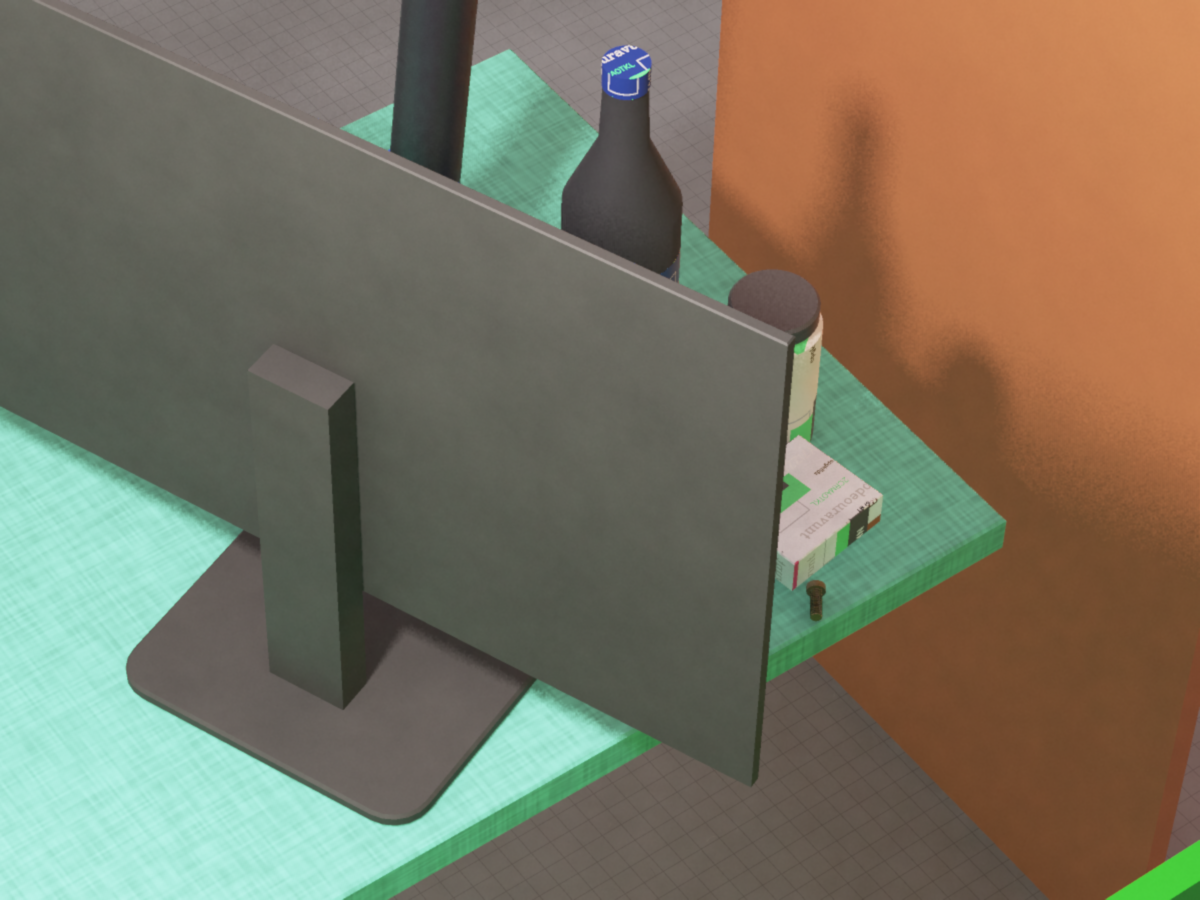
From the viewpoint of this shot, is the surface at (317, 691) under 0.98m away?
No
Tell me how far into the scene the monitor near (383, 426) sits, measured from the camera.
Somewhere near 2.09m.
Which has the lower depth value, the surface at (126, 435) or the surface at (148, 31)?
Pretty sure it's the surface at (126, 435).
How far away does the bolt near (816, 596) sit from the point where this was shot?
It's roughly 2.33m from the lens.
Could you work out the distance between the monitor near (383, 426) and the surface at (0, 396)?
About 0.33m.
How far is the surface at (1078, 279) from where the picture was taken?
About 2.58m.
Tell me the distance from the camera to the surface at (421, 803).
Approximately 2.21m.
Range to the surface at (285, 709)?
Roughly 2.26m from the viewpoint.
